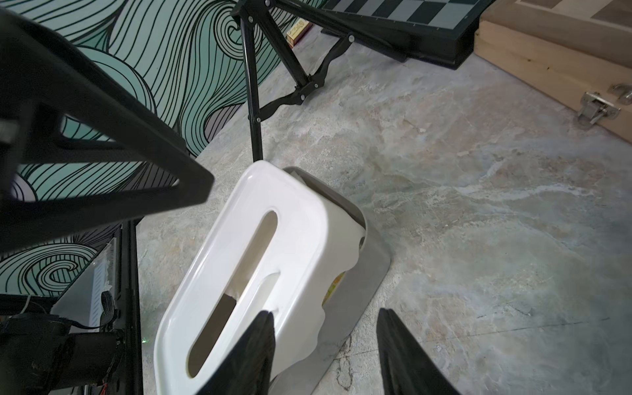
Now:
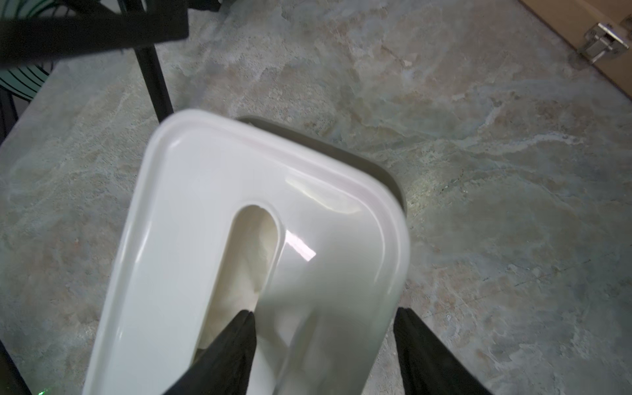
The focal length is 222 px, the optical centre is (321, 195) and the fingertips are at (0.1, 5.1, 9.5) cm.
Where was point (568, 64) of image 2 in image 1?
[573, 126]
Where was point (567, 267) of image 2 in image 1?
[578, 321]
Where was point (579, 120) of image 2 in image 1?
[588, 174]
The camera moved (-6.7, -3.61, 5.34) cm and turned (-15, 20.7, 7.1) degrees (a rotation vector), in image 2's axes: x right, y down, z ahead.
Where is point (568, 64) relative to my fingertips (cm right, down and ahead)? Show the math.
Same point in image 1: (573, 126)
Lens distortion: small
With the camera's turn undone = (573, 126) rotated by (15, -20.7, -7.1) degrees = (445, 62)
Parallax in x = 445 - 568 = -123 px
Pixels from centre = 445 - 321 = 124 px
Depth = (focal length * move right - pixels from centre * move ahead) / parallax = (222 * (-6.7) - 124 * 5.34) / (-123) = (-1487.4 - 662.16) / (-123) = -2149.56 / (-123) = 17.5 cm
Right of the camera ~ 19.6 cm
Down from the camera ~ -9.7 cm
From the fingertips = (right, down, depth) - fingertips = (19.6, -9.7, 17.5) - (0.1, 5.1, 9.5) = (19.5, -14.8, 8.0) cm
Would closing now pinch that exact spot? no
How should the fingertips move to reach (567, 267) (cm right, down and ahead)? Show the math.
Same point in image 1: (578, 321)
Lens distortion: small
With the camera's turn undone = (578, 321) rotated by (15, -20.7, -7.1) degrees = (437, 214)
Parallax in x = 437 - 567 = -130 px
Pixels from centre = 437 - 321 = 116 px
Depth = (focal length * move right - pixels from centre * move ahead) / parallax = (222 * (-6.7) - 116 * 5.34) / (-130) = (-1487.4 - 619.44) / (-130) = -2106.84 / (-130) = 16.2 cm
Right of the camera ~ 18.0 cm
Down from the camera ~ 4.9 cm
From the fingertips = (right, down, depth) - fingertips = (18.0, 4.9, 16.2) - (0.1, 5.1, 9.5) = (17.9, -0.2, 6.7) cm
Would closing now pinch that exact spot? no
